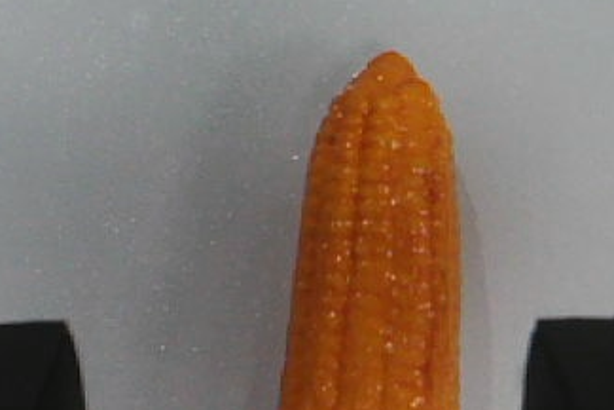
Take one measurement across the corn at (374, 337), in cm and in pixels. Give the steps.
Actual span ≈ 4.1 cm
Endpoints: (291, 326), (462, 350)
Span in the image = √((462 − 291)² + (350 − 326)²) = 173 px
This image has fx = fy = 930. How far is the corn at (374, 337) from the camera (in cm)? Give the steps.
Depth = focal length × actual span / span in the image = 930 × 4.1 / 173 = 22.0 cm
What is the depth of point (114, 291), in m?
0.265
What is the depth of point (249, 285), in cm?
26.3
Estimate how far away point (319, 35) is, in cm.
27.4
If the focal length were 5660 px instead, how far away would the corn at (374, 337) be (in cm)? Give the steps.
Depth = focal length × actual span / span in the image = 5660 × 4.1 / 173 = 134.1 cm
